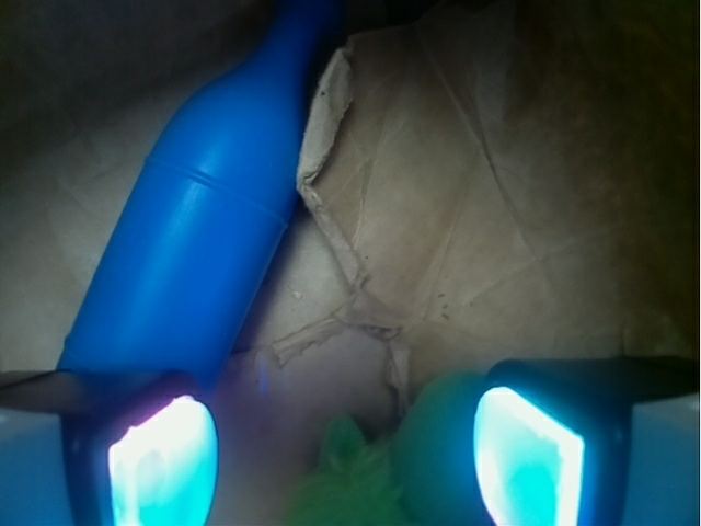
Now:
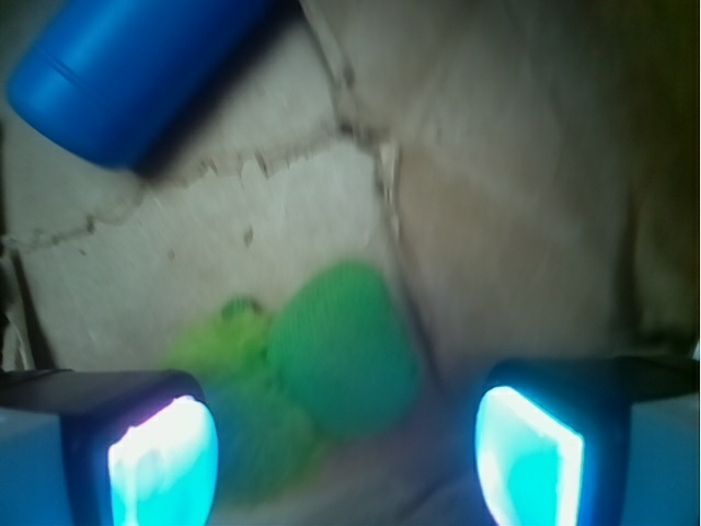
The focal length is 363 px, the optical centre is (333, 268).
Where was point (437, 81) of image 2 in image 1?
[440, 262]
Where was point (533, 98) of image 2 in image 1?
[528, 267]
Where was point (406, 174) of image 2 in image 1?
[420, 354]
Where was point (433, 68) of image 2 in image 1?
[435, 250]
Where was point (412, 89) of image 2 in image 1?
[418, 273]
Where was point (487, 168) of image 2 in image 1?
[492, 339]
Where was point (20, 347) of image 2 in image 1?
out of view
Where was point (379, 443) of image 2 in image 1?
out of view
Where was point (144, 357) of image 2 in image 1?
out of view
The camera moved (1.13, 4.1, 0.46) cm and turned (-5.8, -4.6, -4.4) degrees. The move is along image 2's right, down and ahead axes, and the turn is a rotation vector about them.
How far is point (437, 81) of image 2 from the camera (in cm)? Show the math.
Match in image 1: (440, 262)
Lens distortion: small
Corrected for the turn = (440, 262) rotated by (5.8, 4.6, 4.4) degrees = (475, 234)
Shift in y = 234 − 81 = 153 px
Pixels from centre = 234 − 268 = -34 px
Depth = (focal length × move down − pixels from centre × move ahead) ÷ shift = (363 × 4.1 − (-34) × 0.46) ÷ 153 = (1488.3 − (-15.64)) ÷ 153 = 1503.94 ÷ 153 = 9.8 cm
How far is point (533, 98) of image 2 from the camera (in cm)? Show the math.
Match in image 1: (528, 267)
Lens distortion: too large to triangulate
Estimated depth ≈ 9.5 cm
